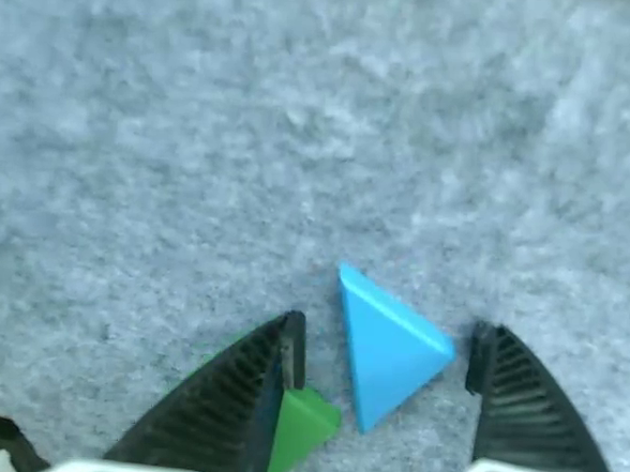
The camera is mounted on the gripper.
camera-to-grey bench near [302, 139] distance (cm): 10.0
depth at the spot at pixel [405, 249] (cm): 10.8
the spot at pixel [211, 394] depth (from camera) (cm): 9.4
closer to viewer the spot at pixel [169, 244] vs the spot at pixel [567, 462]: spot at pixel [567, 462]
measured depth of the spot at pixel [415, 365] (cm): 10.7
the spot at pixel [401, 311] depth estimate (cm): 10.9
